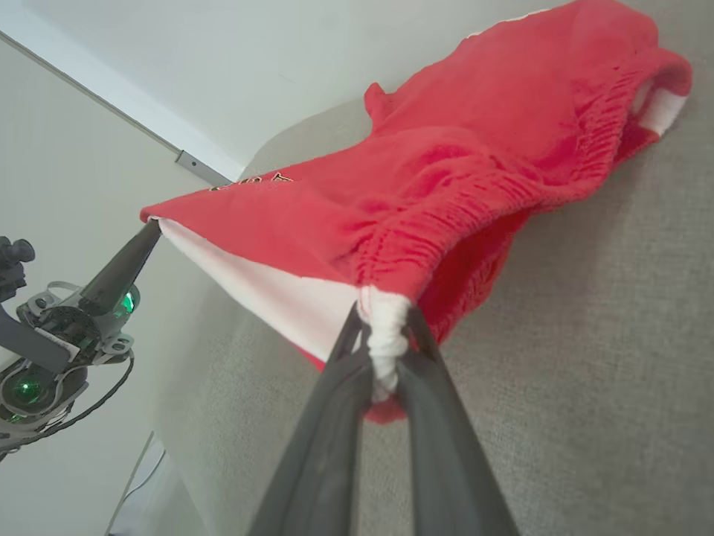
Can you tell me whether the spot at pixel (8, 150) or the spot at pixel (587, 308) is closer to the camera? The spot at pixel (587, 308).
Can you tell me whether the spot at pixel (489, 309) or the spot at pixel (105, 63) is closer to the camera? The spot at pixel (489, 309).
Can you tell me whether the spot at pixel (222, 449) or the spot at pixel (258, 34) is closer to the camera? The spot at pixel (222, 449).
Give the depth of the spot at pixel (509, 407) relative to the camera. 15.8cm.
